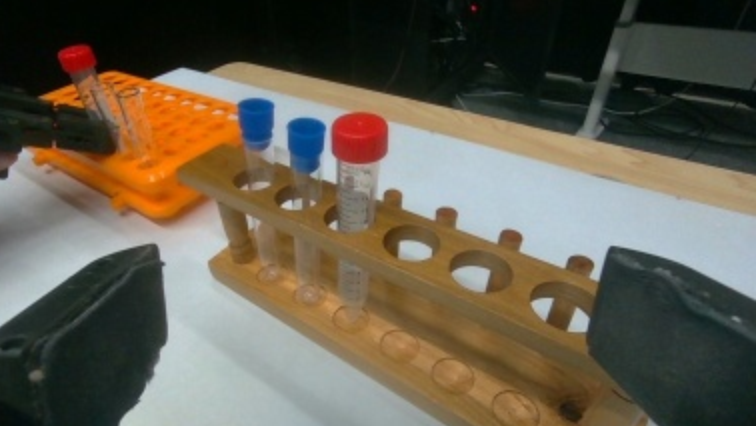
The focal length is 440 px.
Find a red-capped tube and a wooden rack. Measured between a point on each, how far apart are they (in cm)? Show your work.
Red-capped tube: pixel (359, 139), depth ≈ 15.0 cm
Wooden rack: pixel (429, 289), depth ≈ 15.9 cm
Difference across the image ≈ 5.9 cm
Depth difference = 15.9 - 15.0 = 0.9 cm
Distance = sqrt(difference across the image^2 + depth difference^2) = sqrt(5.9^2 + 0.9^2) = 6.0 cm
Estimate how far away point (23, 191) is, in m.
0.393
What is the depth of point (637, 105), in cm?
170.4
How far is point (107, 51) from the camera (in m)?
1.182
